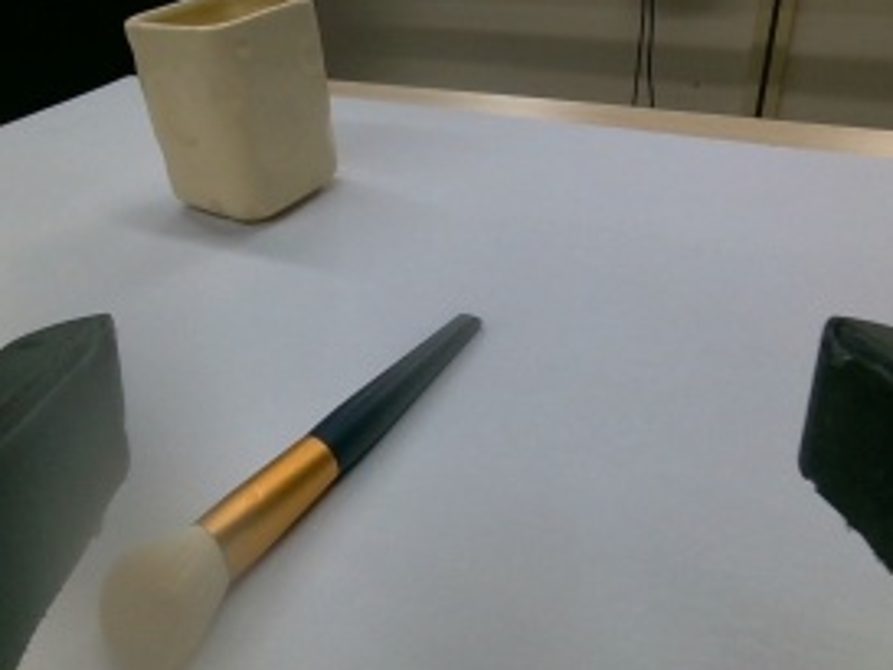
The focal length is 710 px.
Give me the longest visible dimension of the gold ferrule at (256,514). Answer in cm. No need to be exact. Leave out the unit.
4
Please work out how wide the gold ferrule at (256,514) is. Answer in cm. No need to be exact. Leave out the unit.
2
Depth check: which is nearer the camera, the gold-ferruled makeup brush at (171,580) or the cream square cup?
gold-ferruled makeup brush
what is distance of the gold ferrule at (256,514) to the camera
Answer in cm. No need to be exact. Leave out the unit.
20
